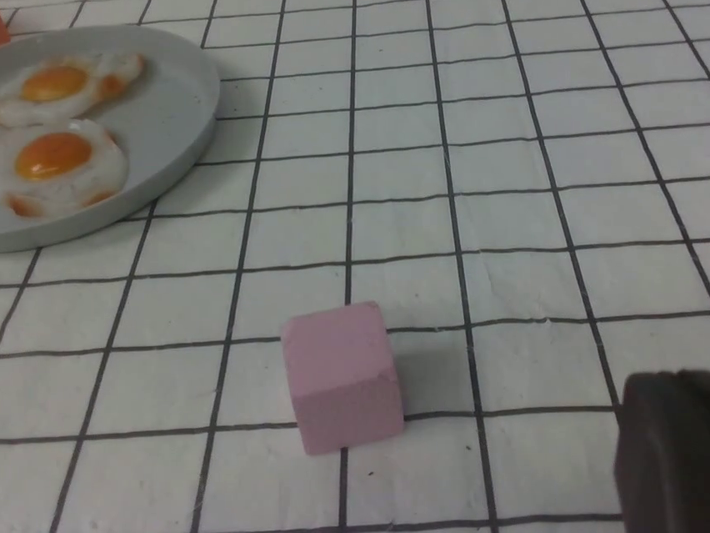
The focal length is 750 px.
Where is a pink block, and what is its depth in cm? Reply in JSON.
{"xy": [337, 348], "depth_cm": 24.7}
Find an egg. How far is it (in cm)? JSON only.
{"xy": [52, 167], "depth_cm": 38.4}
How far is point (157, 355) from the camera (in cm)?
30.2
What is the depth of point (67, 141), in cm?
39.6
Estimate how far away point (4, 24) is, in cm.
50.7
